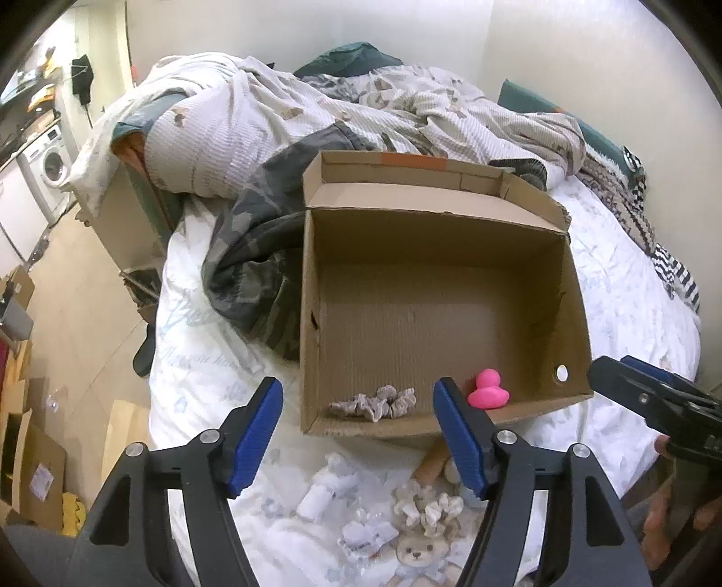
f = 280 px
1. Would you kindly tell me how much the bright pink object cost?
I can't tell from the photo
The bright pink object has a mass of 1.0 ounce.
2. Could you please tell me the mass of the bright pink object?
The bright pink object has a mass of 1.0 ounce.
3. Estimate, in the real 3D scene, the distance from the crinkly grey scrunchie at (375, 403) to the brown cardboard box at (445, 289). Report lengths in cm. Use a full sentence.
Going straight from the crinkly grey scrunchie at (375, 403) to the brown cardboard box at (445, 289) covers 16.7 cm.
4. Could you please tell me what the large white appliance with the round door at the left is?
A washing machine
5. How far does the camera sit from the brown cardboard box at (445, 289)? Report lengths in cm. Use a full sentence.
The brown cardboard box at (445, 289) sits 32.8 cm from the camera.
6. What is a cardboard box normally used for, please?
Storing or carrying things
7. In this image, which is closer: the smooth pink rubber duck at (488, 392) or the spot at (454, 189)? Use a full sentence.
When the smooth pink rubber duck at (488, 392) and the spot at (454, 189) are compared by distance to the camera, the closer is the smooth pink rubber duck at (488, 392).
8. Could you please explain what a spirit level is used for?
A spirit level is used to check whether a surface is perfectly horizontal or vertical.
